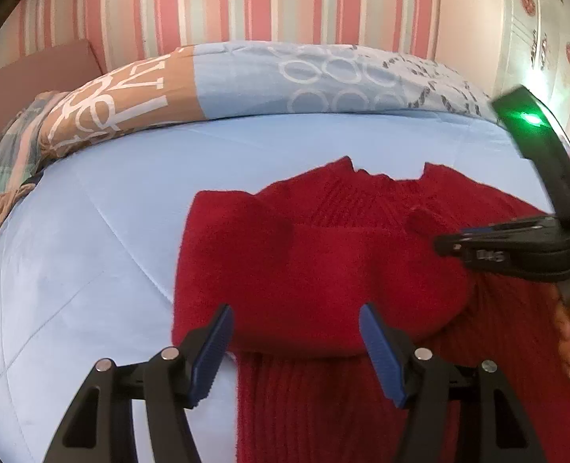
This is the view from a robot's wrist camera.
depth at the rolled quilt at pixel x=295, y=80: 46.9 cm
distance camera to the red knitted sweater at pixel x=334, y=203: 25.2 cm
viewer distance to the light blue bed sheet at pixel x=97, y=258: 21.9 cm
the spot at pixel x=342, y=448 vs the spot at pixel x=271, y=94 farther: the spot at pixel x=271, y=94
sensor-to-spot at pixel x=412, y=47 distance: 112.2 cm
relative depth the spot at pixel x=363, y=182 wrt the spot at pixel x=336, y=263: 9.0 cm
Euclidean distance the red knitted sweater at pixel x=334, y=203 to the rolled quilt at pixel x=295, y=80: 37.7 cm
